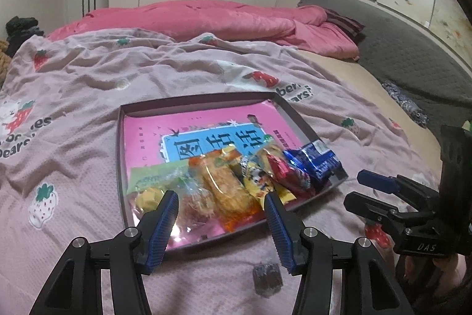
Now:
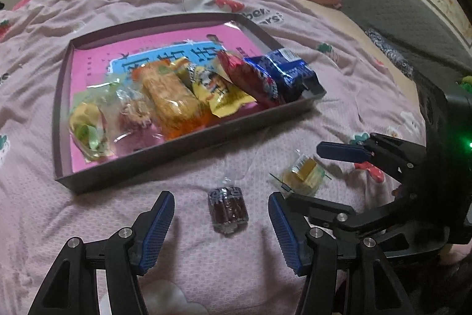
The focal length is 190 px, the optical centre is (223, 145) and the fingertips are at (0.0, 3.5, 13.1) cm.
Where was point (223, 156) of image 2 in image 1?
[266, 238]
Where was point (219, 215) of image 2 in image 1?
[263, 283]
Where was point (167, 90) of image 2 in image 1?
[225, 185]
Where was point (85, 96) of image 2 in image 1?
[145, 175]
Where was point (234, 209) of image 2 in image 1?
[274, 279]
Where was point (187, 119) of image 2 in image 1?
[242, 212]
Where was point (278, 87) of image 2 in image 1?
[311, 180]
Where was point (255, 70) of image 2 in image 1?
[295, 169]
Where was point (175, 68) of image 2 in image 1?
[228, 160]
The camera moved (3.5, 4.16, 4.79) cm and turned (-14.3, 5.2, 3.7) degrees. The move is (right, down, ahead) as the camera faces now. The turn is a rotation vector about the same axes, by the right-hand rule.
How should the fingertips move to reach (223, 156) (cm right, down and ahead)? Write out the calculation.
Same point in image 1: (266, 238)
Lens distortion: too large to triangulate
Depth by eye ≈ 17.5 cm
Right of the camera = (x − centre x) × depth / focal length = (223 − 223) × 17.5 / 190 = 0.0 cm
Down from the camera = (y − centre y) × depth / focal length = (156 − 145) × 17.5 / 190 = 1.0 cm
From the fingertips = (right, down, depth) − fingertips = (0.0, 1.0, 17.5) − (0.0, 3.5, 13.1) = (0.0, -2.5, 4.4) cm
If I closed now, would that point be between the fingertips? no
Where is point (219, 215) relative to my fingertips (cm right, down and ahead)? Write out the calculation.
Same point in image 1: (263, 283)
Lens distortion: too large to triangulate
Depth by eye ≈ 13.6 cm
Right of the camera ≈ -0.2 cm
Down from the camera ≈ 5.2 cm
From the fingertips = (right, down, depth) − fingertips = (-0.2, 5.2, 13.6) − (0.0, 3.5, 13.1) = (-0.2, 1.7, 0.5) cm
If I closed now, would that point be between the fingertips? maybe
